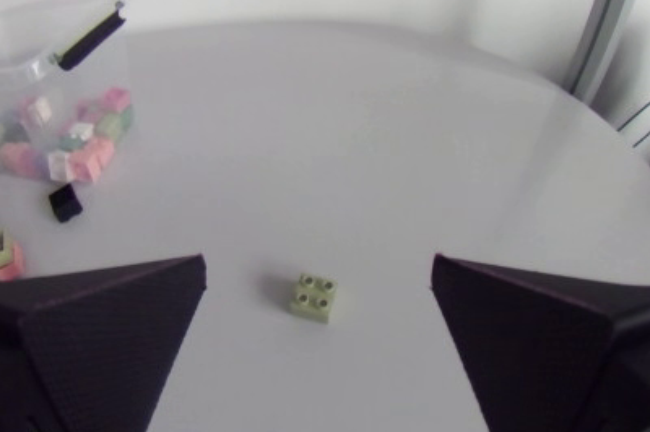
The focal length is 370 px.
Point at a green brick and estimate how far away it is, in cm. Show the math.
Location: (314, 293)
Edge pixels: (292, 292), (332, 302)
Size in pixels = sqrt((332 - 292)**2 + (302 - 292)**2) = 41 px
True size ~ 3.2 cm
Depth = focal length * true size / size in pixels = 370 * 3.2 / 41 = 28.9 cm
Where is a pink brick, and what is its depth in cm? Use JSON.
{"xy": [116, 98], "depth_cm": 39.1}
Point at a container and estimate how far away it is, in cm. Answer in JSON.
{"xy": [30, 90], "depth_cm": 24.2}
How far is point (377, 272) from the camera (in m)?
0.315
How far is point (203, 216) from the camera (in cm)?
34.8
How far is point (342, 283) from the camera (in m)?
0.306
